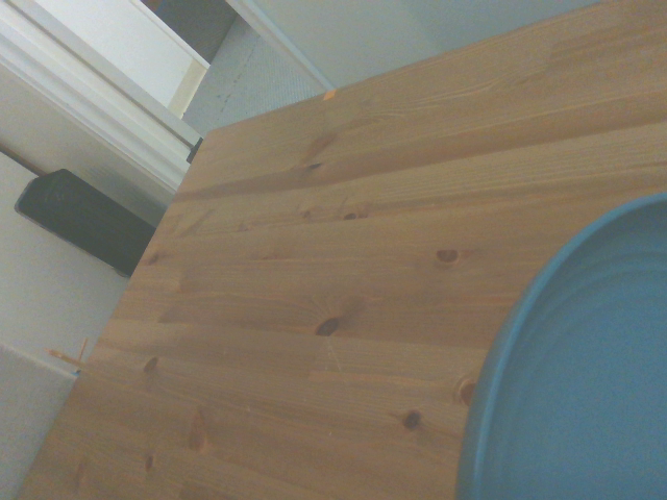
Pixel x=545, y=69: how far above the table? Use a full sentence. Measured up from the table, pixel x=545, y=69 is at 0.0 cm.
